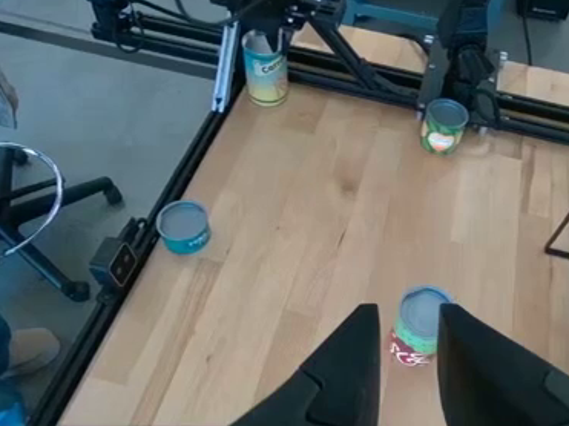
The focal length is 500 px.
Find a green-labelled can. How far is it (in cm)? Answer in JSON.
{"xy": [447, 114], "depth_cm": 75.4}
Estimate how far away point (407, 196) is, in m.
0.731
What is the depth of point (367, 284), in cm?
64.3
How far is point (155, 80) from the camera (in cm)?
202.8
